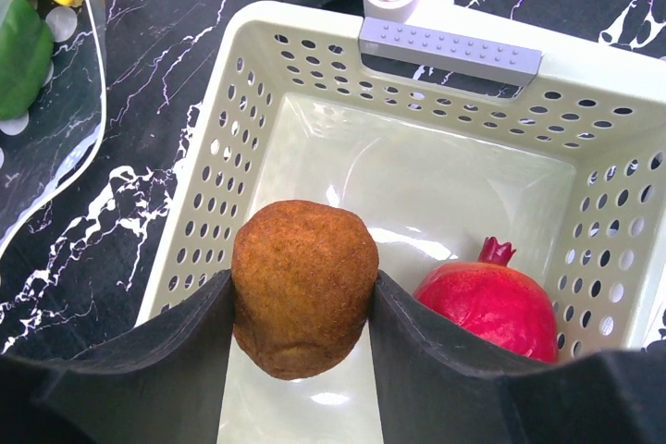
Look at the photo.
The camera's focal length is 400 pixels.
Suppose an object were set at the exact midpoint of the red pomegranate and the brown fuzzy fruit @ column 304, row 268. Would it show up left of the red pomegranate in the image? yes
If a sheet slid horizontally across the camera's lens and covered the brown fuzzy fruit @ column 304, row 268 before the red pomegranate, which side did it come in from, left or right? left
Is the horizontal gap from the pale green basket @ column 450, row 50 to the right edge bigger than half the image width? no
